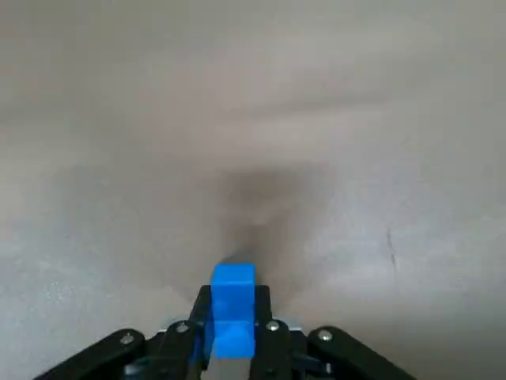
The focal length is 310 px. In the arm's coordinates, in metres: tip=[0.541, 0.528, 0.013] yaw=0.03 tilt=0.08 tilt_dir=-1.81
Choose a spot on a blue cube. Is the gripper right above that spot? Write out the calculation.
Blue cube: pixel (233, 304)
Where the gripper would land: (237, 298)
Offset right in the image ~ 0.000 m
Offset up in the image ~ 0.009 m
Image right, in the arm's axes = (cos(yaw), sin(yaw)) = (cos(0.03), sin(0.03)) = (1.000, 0.030)
Image up, in the arm's axes = (-sin(yaw), cos(yaw)) = (-0.030, 1.000)
Move = offset right * image right + offset up * image up = 0.000 * (1.000, 0.030) + 0.009 * (-0.030, 1.000) = (0.000, 0.009) m
New position = tip + move = (0.541, 0.528) + (0.000, 0.009) = (0.541, 0.537) m
Distance to move = sqrt(0.000**2 + 0.009**2) = 0.009 m
Lined up (within 0.02 m)? 0.009 < 0.02, so yes
